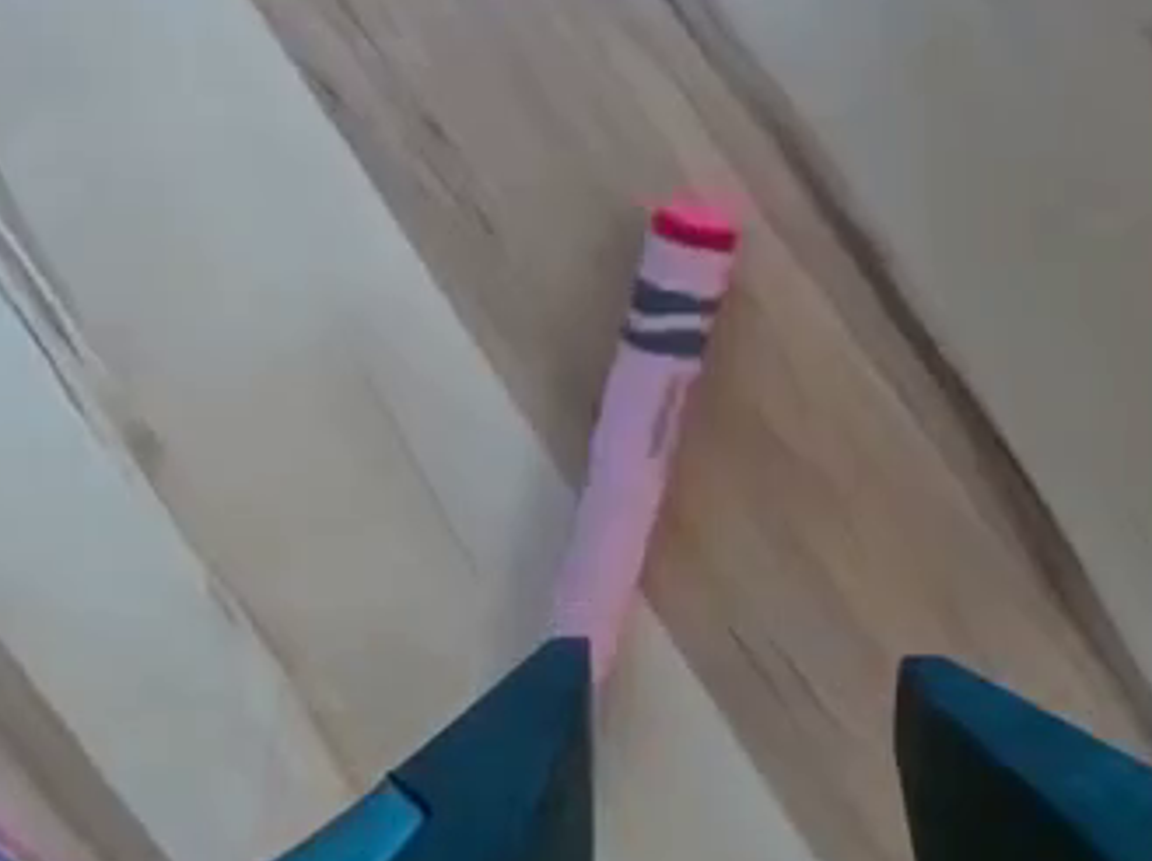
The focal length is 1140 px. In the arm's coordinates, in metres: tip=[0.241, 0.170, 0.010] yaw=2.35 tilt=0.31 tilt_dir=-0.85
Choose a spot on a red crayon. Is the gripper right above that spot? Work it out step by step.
Red crayon: at (639, 432)
Going straight down, the gripper lands at: (814, 614)
Offset right in the image ~ -0.019 m
Offset up in the image ~ 0.020 m
Image right, in the arm's axes = (cos(yaw), sin(yaw)) = (cos(2.35), sin(2.35)) = (-0.703, 0.711)
Image up, in the arm's axes = (-sin(yaw), cos(yaw)) = (-0.711, -0.703)
Move = offset right * image right + offset up * image up = -0.019 * (-0.703, 0.711) + 0.020 * (-0.711, -0.703) = (-0.001, -0.028) m
Target = tip + move = (0.241, 0.170) + (-0.001, -0.028) = (0.240, 0.142) m
Length of the move = sqrt((-0.001)**2 + (-0.028)**2) = 0.028 m
Lined up (within 0.02 m)? 0.028 >= 0.02, so no
